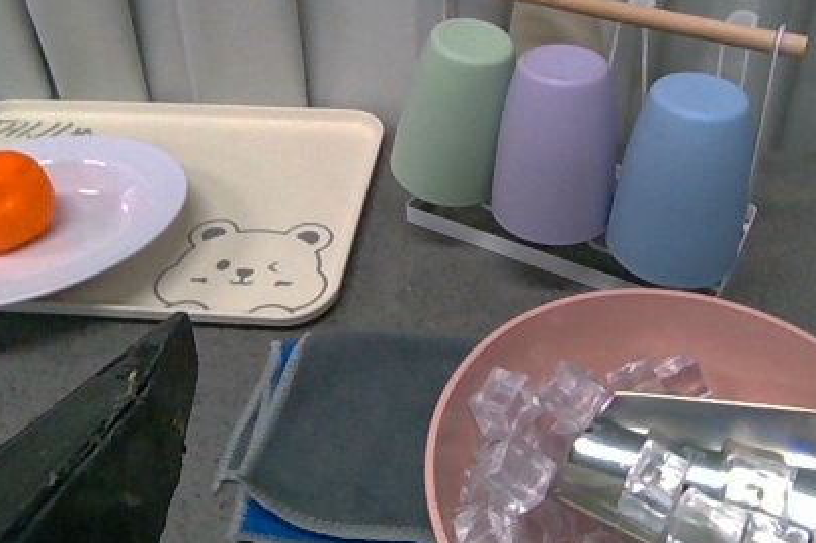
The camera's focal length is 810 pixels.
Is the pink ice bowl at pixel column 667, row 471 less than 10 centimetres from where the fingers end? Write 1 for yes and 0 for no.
0
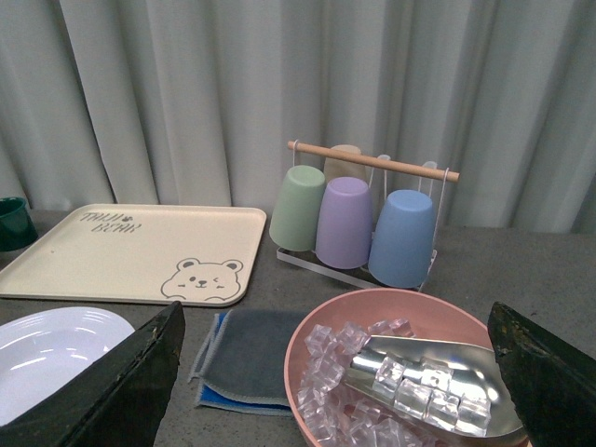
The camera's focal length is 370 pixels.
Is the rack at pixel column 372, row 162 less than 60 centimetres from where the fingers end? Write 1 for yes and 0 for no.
1
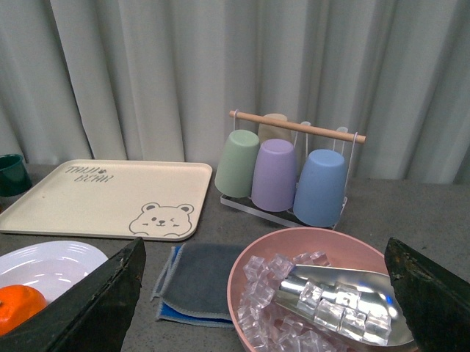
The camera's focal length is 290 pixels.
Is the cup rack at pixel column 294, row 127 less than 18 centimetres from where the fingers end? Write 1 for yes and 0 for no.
0
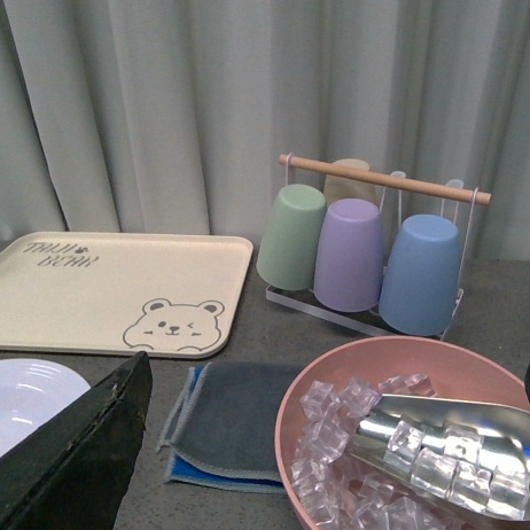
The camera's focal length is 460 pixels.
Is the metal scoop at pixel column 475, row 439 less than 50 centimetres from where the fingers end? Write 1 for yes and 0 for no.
1
